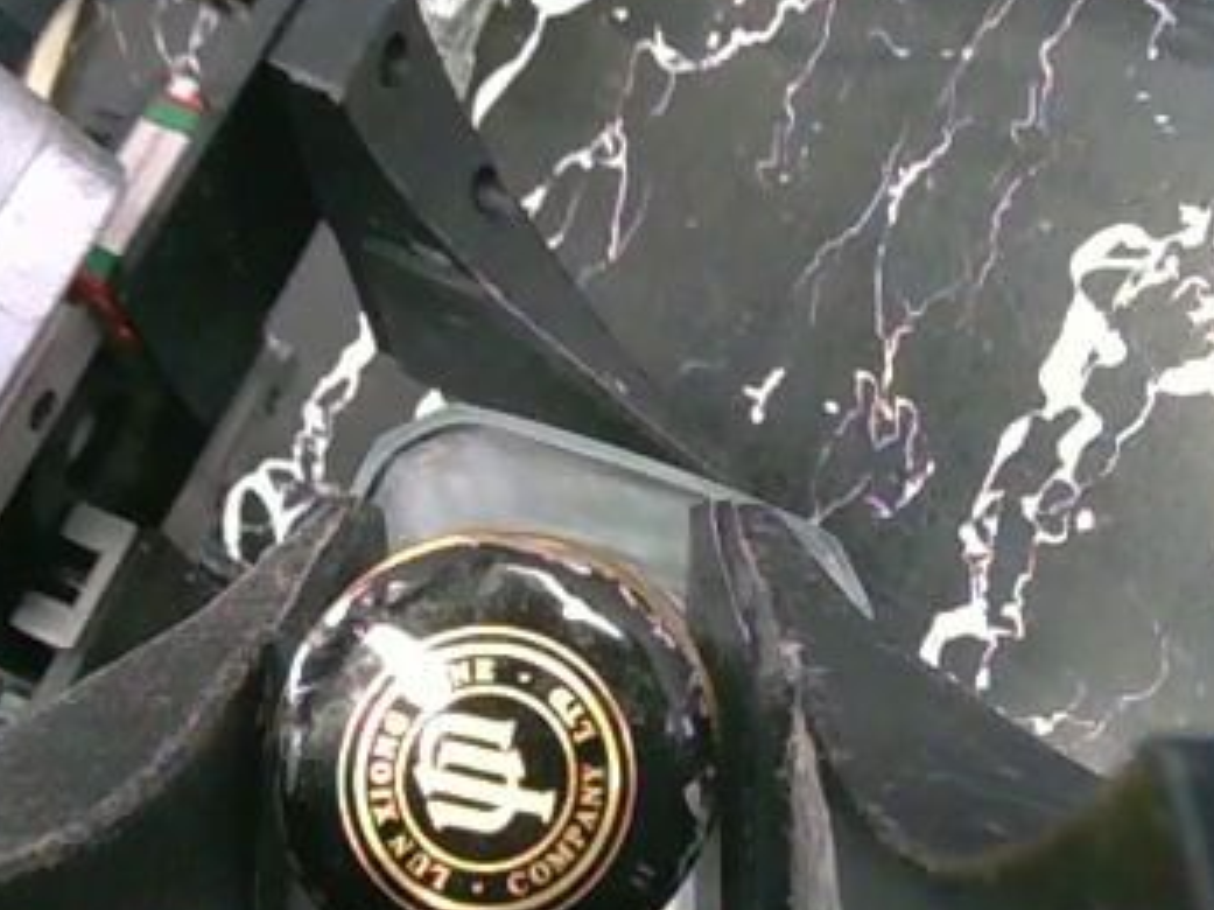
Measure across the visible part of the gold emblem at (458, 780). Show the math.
Physical size ~ 1.9 cm
Opposite edges: (341, 780), (634, 780)
Size in pixels = 634 - 341 = 293 px
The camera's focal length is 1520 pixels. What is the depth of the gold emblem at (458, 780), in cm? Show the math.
Depth = focal length * physical size / size in pixels = 1520 * 1.9 / 293 = 9.9 cm
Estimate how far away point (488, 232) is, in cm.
24.5
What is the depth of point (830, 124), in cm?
42.2
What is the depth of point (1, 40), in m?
0.15
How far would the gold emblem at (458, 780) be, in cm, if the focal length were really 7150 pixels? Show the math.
Depth = focal length * physical size / size in pixels = 7150 * 1.9 / 293 = 46.4 cm
